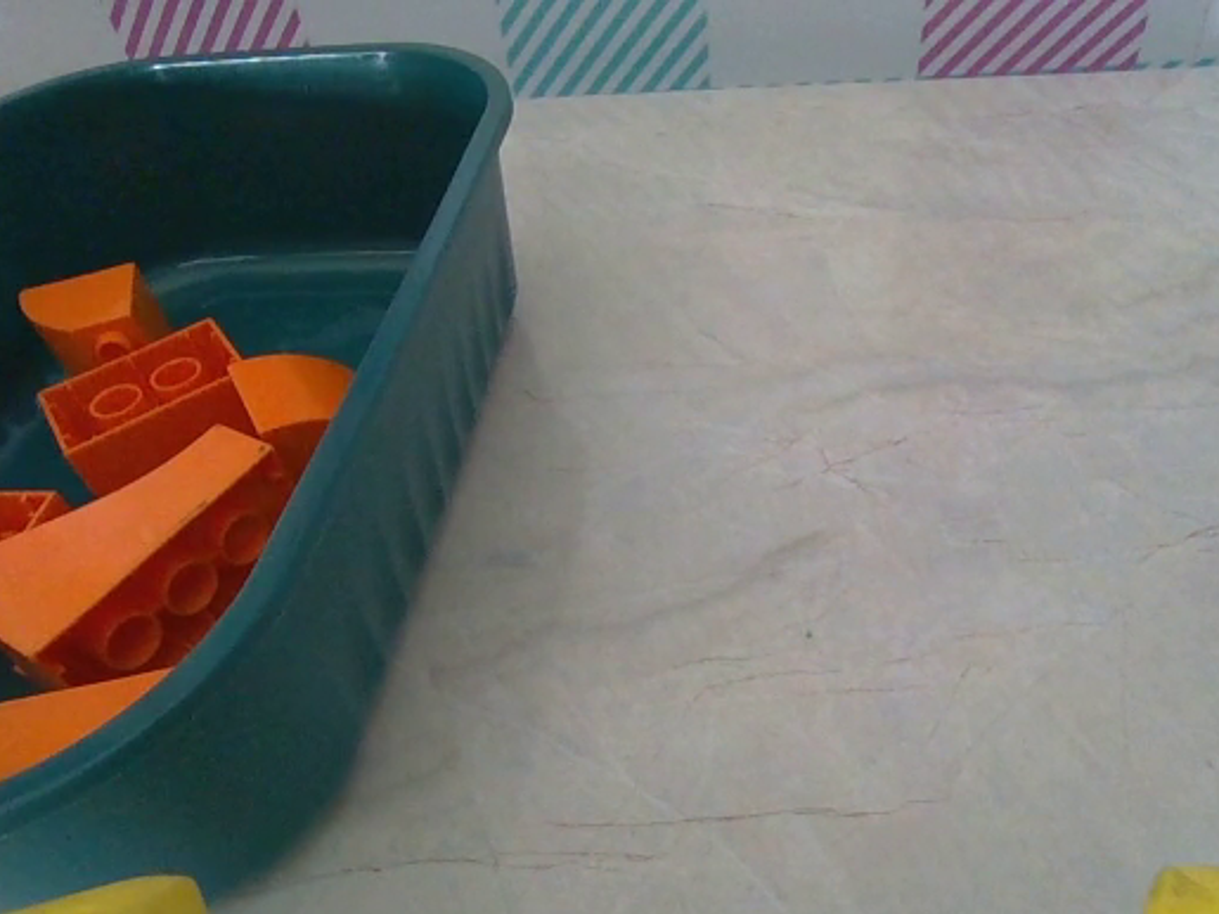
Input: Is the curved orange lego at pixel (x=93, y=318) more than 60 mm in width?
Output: no
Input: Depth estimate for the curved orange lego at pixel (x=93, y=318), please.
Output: 24.6 cm
